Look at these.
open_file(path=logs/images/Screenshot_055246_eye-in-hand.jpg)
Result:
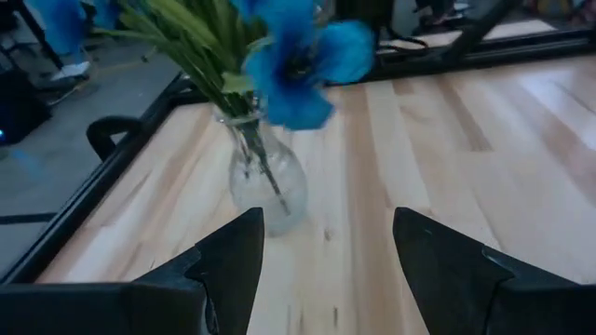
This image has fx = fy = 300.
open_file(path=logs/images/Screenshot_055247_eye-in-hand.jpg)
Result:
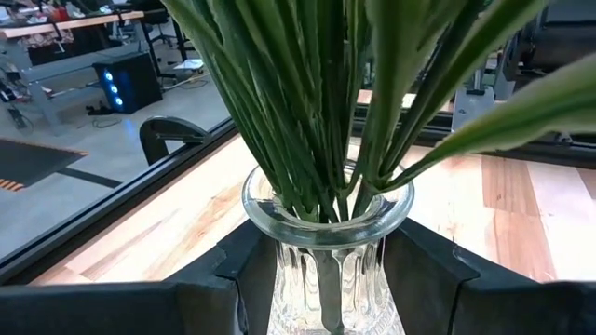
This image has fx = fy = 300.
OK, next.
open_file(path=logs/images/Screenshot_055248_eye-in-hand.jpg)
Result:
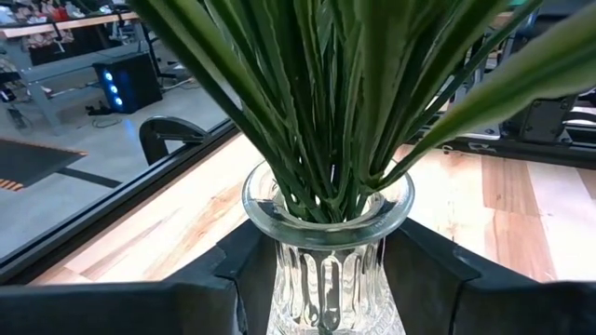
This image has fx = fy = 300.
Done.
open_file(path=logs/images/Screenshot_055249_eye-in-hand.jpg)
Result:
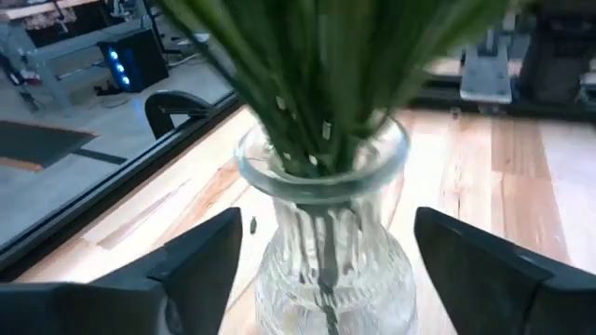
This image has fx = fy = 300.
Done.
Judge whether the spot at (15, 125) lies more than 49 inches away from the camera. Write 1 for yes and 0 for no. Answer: 1
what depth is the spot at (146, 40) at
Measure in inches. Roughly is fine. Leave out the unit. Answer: 113
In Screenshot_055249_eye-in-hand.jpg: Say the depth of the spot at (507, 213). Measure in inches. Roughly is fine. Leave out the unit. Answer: 9
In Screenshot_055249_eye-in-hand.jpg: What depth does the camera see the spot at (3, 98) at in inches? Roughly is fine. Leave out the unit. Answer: 125
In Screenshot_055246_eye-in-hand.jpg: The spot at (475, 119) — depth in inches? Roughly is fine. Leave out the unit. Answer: 15
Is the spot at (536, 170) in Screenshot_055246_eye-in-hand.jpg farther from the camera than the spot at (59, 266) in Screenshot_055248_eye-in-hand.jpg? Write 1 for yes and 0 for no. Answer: 1
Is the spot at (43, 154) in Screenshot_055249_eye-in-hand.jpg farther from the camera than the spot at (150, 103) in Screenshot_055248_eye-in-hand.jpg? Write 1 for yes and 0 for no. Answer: 0
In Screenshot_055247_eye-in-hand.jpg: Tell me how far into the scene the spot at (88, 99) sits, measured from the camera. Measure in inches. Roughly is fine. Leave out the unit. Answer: 118
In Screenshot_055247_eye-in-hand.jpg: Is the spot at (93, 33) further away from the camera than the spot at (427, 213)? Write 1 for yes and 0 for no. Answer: 1
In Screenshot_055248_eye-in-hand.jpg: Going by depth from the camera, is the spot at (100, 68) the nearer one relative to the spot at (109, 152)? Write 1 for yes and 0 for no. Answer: 0
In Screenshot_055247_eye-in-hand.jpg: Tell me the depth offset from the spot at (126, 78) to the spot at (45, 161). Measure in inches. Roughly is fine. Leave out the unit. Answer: -24
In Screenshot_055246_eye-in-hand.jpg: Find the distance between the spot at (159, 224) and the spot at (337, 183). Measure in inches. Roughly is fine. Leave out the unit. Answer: 8
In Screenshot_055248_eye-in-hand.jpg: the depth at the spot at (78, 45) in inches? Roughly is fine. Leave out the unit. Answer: 108
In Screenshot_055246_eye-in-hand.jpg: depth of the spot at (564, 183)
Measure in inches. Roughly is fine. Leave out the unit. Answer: 11
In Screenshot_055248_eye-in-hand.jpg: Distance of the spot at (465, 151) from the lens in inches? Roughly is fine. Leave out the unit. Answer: 14
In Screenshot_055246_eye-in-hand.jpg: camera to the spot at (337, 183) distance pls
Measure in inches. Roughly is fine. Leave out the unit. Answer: 14
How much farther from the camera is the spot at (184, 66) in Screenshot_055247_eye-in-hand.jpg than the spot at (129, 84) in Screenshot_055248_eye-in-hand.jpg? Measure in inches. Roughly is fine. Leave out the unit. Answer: 37
